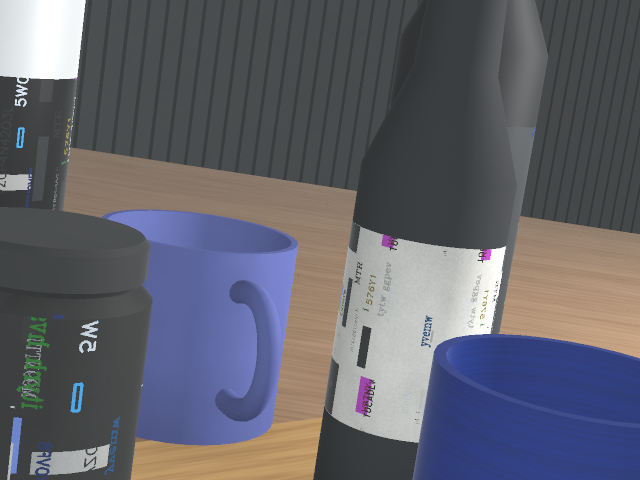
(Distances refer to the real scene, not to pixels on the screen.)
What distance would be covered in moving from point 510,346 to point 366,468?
0.152 m

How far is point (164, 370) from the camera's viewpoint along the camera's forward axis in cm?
52.3

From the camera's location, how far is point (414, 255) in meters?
0.443

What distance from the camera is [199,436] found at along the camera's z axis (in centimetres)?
53.0

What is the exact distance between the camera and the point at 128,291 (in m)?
0.376

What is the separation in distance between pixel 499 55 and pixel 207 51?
2775 mm

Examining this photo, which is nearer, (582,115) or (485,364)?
(485,364)

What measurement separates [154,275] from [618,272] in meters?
0.686

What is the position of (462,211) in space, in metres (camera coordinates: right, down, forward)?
(0.051, -0.010, 0.440)

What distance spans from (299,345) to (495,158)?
0.295m

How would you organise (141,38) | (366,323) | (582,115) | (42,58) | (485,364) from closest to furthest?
(485,364) < (42,58) < (366,323) < (141,38) < (582,115)

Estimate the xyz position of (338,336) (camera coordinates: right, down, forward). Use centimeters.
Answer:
(0.7, 3.7, 47.1)

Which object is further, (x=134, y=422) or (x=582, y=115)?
(x=582, y=115)

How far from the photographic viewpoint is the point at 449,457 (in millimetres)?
279

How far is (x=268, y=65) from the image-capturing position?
3.275m

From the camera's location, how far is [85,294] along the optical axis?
362 mm

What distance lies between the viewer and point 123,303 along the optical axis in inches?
14.70
